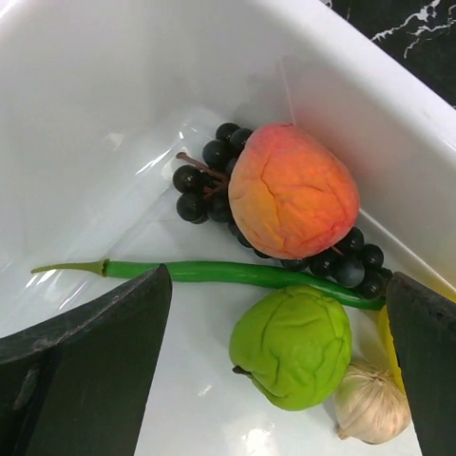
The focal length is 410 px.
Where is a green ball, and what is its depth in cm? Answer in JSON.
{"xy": [290, 341], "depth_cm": 20.9}
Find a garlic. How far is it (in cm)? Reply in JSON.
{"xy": [373, 415], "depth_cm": 22.6}
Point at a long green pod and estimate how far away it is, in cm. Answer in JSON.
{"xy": [189, 271], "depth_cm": 26.3}
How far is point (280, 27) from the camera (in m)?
0.157
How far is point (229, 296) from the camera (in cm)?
27.5
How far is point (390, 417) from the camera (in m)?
0.226
